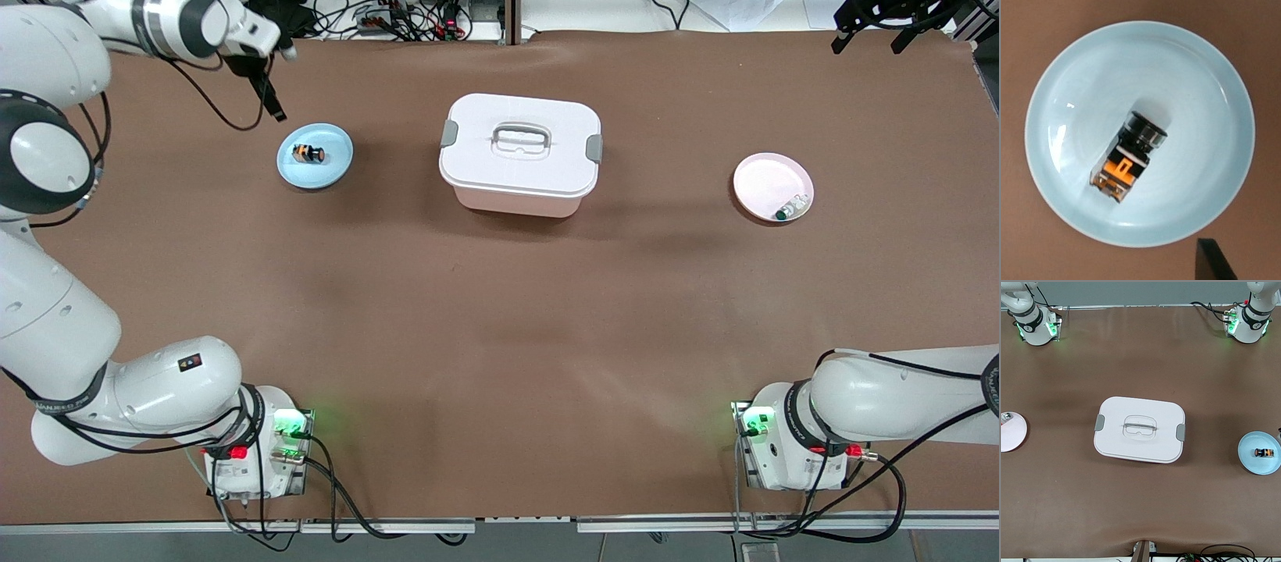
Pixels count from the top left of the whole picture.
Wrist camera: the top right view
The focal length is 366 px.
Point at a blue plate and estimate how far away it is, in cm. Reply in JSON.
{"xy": [1203, 69], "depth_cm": 29.4}
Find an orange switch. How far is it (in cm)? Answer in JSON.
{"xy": [1129, 156], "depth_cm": 27.4}
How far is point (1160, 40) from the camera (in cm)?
28.8
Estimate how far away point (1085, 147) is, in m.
0.307
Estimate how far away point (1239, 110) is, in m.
0.296
